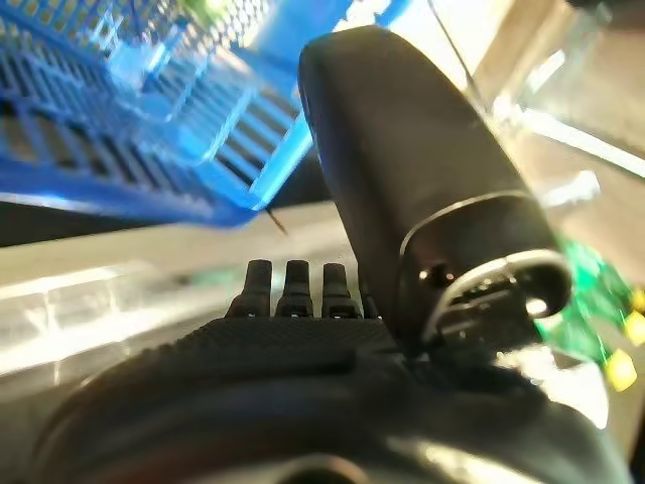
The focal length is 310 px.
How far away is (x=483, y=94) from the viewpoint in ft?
3.512

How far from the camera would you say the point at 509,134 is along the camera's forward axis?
3.936 ft

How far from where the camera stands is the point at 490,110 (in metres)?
1.100
